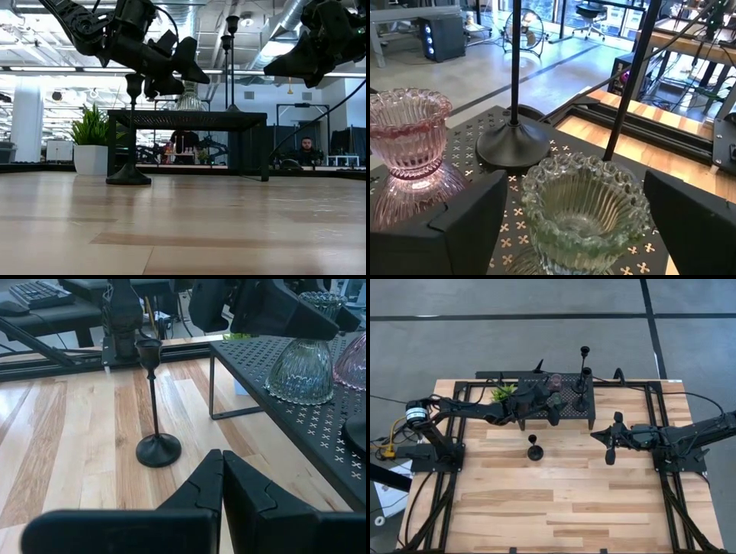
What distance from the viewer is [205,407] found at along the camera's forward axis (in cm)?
48.1

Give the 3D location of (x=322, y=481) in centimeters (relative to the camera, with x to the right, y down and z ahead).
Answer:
(18.8, 8.7, 32.2)

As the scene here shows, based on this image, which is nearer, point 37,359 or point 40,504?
point 40,504

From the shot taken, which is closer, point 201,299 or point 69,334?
point 201,299

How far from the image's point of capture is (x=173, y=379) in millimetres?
575

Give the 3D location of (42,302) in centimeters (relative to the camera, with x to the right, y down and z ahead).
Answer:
(-47.5, -38.6, 87.3)

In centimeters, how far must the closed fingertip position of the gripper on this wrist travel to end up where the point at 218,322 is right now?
13.2

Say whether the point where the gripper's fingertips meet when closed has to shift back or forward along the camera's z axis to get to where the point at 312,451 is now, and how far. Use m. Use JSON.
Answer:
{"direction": "forward", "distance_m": 0.074}

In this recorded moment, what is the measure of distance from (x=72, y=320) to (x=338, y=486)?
34.87 inches

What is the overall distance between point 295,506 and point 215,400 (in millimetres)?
443

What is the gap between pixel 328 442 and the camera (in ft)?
0.61

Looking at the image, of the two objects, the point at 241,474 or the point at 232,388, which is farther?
the point at 232,388

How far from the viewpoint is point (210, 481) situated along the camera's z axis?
74 mm

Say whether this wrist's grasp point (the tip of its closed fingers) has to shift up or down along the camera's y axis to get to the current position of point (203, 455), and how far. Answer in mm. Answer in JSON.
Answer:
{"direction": "down", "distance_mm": 39}

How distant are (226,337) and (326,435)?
13.35 inches

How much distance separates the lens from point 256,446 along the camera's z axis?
0.39 metres

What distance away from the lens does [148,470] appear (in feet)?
1.15

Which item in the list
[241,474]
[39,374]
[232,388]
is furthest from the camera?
[39,374]

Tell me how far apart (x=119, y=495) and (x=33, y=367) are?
1.478 ft

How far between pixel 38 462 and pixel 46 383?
266mm

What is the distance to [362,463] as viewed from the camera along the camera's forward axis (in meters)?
0.17

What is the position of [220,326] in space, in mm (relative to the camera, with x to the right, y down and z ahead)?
(31, -72, 200)

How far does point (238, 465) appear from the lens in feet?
0.28

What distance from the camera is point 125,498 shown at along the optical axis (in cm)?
31.5

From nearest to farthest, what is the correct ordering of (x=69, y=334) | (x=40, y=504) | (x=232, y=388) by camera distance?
(x=40, y=504)
(x=232, y=388)
(x=69, y=334)

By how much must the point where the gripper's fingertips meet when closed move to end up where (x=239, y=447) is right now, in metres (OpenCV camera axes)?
(0.071, 0.029, 0.275)

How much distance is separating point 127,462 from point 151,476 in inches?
1.91
